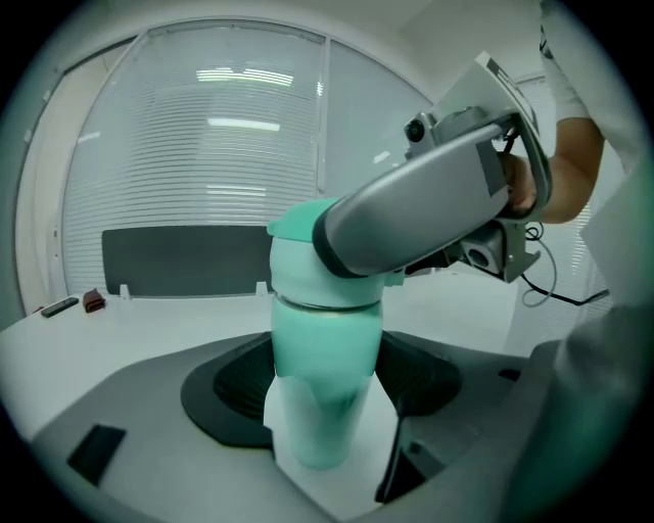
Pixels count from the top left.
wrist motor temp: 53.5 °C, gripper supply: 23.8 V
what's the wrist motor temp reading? 53.5 °C
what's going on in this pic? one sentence A gripper camera looks at a mint-green bottle between its dark fingers, with a person's hand holding a similar grey gripper device behind it and a white table and blinds in the background.
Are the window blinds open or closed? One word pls Closed
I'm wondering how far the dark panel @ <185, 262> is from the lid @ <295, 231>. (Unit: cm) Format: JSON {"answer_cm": 59.8}
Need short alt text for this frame Mint-green bottle between gripper fingers
